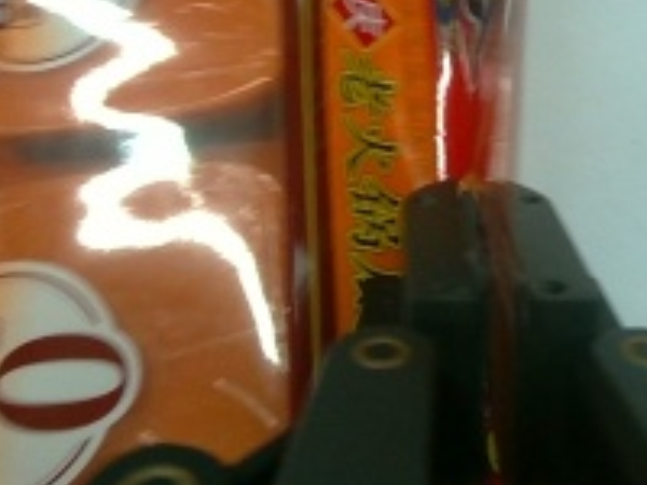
From this vantage point, how far off is the point at (92, 198)? (Unit: millimetres)
Answer: About 114 mm.
which is nearer, the point at (289, 240) or the point at (399, 405)
Answer: The point at (399, 405).
Find the depth of the point at (464, 79). (Unit: millimetres)
Answer: About 104 mm.
How far away from the viewer does the point at (321, 202) sit? (Unit: millimetres)
Answer: About 110 mm.
How far away does the point at (247, 192) sit from the point where this was shot? (Unit: millimetres)
Answer: About 111 mm.
Estimate depth: the point at (182, 253). (Unit: millimetres)
Answer: About 109 mm.
